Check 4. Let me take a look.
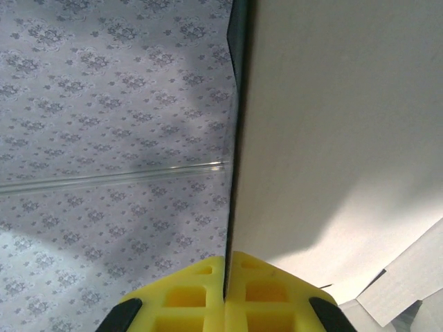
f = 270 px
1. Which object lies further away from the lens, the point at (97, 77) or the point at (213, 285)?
point at (97, 77)
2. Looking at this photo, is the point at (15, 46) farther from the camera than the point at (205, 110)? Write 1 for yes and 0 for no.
0
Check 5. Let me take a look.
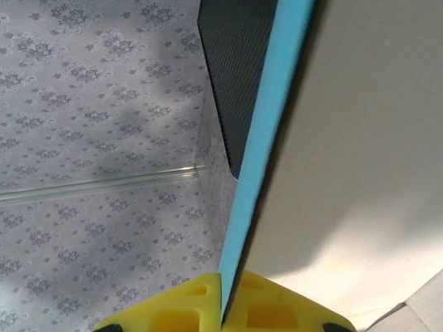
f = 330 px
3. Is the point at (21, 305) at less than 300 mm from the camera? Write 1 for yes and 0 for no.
0
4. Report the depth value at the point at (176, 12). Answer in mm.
516
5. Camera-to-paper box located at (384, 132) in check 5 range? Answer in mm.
96
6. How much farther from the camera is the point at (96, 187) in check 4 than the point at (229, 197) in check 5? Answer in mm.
280
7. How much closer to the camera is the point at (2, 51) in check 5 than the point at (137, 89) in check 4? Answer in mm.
105
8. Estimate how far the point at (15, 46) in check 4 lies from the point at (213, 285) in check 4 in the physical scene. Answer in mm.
604
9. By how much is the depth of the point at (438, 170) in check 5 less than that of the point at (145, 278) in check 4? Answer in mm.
635
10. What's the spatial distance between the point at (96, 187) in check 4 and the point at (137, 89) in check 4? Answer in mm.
425
